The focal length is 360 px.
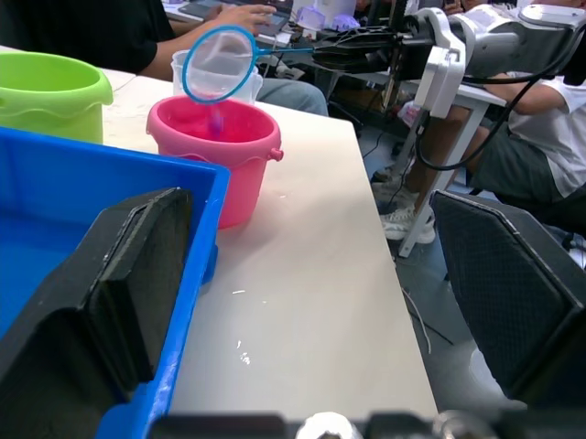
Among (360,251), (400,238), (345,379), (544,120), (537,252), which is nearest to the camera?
(537,252)

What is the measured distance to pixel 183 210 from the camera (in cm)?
9.1

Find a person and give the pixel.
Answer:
(111,27)

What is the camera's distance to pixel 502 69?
370mm

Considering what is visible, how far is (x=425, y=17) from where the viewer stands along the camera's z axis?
0.328 m

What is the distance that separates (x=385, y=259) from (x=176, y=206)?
0.995 feet

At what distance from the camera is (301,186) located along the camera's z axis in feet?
1.404

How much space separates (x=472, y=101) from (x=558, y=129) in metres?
0.280

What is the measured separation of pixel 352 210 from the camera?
40.9 centimetres

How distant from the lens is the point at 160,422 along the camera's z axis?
0.044 metres

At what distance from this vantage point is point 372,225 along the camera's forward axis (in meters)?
0.397

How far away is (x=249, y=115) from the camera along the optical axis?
334 millimetres

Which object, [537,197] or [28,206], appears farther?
[537,197]

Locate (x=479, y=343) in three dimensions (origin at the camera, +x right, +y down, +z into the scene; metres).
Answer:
(0.041, 0.027, 0.078)

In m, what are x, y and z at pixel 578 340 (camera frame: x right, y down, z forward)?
(0.046, 0.020, 0.056)

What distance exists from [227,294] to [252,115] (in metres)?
0.164

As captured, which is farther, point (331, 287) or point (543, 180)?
point (543, 180)

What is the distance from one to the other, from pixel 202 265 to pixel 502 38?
1.181 feet
